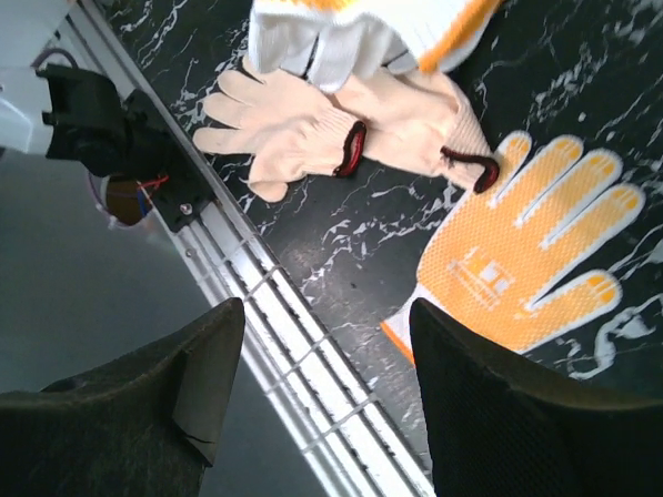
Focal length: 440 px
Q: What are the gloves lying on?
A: The gloves are lying on a dark, marbled surface.
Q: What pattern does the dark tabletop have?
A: White marble-like veins
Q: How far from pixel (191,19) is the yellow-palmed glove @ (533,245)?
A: roughly 0.484 metres
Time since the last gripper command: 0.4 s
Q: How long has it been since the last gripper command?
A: It has been 0.4 s since the last gripper command.
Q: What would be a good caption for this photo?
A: A black two-fingered gripper hovers over work gloves scattered on a dark surface.
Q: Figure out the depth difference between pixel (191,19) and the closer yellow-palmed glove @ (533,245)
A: roughly 0.191 metres
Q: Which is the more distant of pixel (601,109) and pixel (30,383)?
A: pixel (30,383)
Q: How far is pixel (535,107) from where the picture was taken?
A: roughly 0.368 metres
